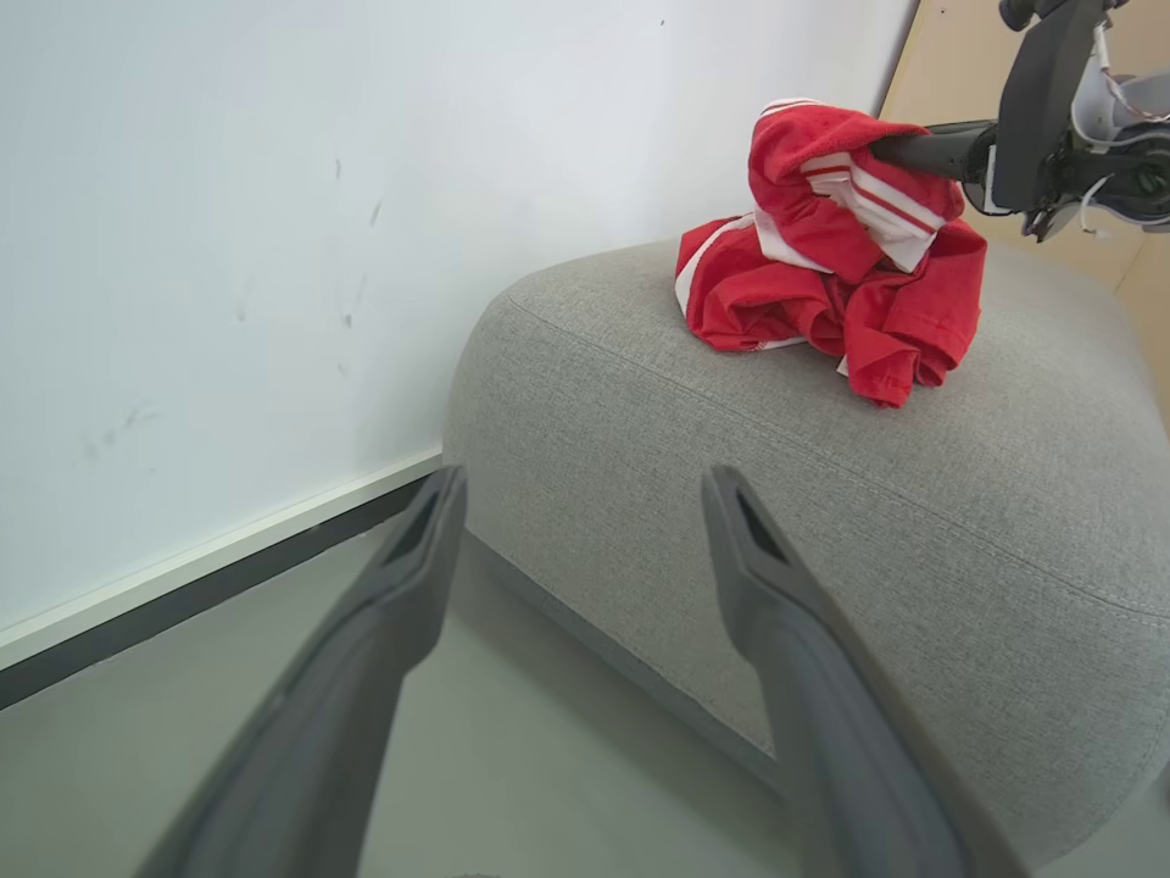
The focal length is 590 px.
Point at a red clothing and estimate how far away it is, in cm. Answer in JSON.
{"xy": [835, 282], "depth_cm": 37.8}
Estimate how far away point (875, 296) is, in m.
0.377
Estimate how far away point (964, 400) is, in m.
0.389
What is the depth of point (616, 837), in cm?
45.7
